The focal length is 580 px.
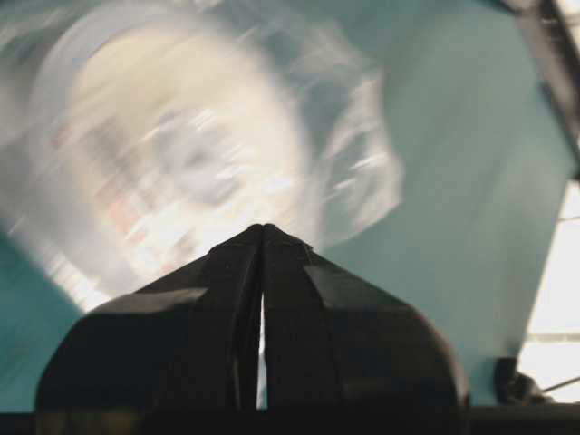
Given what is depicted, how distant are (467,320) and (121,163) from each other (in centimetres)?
29.5

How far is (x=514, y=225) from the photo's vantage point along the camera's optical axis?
514 mm

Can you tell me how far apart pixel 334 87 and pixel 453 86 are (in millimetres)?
160

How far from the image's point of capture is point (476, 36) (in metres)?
0.53

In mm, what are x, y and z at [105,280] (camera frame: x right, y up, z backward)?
(-72, -28, -239)

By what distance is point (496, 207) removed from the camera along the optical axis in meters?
0.49

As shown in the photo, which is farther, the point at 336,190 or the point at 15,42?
the point at 336,190

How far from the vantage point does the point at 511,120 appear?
1.802 ft

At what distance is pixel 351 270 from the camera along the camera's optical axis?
34.7 cm

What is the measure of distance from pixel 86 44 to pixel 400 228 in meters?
0.23

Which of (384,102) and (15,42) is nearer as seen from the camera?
(15,42)

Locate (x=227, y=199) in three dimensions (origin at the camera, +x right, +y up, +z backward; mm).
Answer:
(-26, 7, -290)

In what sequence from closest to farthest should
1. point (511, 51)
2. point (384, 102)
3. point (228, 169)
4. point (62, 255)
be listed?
point (62, 255) < point (228, 169) < point (384, 102) < point (511, 51)

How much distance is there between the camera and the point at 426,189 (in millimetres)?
421

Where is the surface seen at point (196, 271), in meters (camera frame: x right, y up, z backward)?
(-0.015, -0.010, -0.101)

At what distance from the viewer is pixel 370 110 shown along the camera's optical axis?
15.25 inches

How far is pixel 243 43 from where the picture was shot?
0.32 m

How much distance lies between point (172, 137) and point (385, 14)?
22.7cm

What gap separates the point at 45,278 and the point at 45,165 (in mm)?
45

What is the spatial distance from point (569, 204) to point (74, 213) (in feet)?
1.81

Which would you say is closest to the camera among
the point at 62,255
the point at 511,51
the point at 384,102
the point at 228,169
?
the point at 62,255

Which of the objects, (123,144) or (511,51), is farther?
(511,51)

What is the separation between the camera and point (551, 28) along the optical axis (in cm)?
67.8
